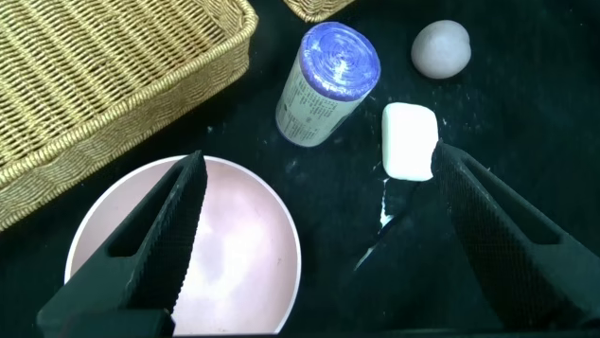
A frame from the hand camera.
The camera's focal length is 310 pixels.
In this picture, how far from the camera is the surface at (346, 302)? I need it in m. In camera coordinates, the surface at (346, 302) has a depth of 0.290 m.
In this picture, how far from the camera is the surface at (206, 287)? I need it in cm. The range from the camera to the surface at (206, 287) is 26.2 cm.
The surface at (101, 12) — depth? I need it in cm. Along the camera's viewing axis, the surface at (101, 12) is 30.0 cm out.
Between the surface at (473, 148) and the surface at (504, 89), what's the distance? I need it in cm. The segment joining the surface at (473, 148) and the surface at (504, 89) has a length of 11.3 cm.
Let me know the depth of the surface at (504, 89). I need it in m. The surface at (504, 89) lies at roughly 0.417 m from the camera.
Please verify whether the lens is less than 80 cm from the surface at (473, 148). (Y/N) Y
